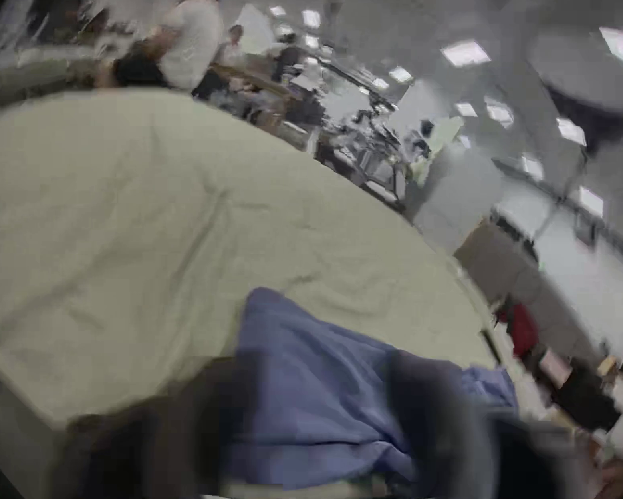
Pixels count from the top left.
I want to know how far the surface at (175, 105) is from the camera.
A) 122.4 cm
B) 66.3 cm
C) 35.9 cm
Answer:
B)
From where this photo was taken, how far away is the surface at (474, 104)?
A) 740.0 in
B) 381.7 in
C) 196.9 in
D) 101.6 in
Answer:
C)
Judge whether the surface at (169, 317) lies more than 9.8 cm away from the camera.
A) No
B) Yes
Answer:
B)
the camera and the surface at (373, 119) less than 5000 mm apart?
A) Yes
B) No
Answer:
A)
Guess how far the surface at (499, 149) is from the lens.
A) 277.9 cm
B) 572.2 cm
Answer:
B)
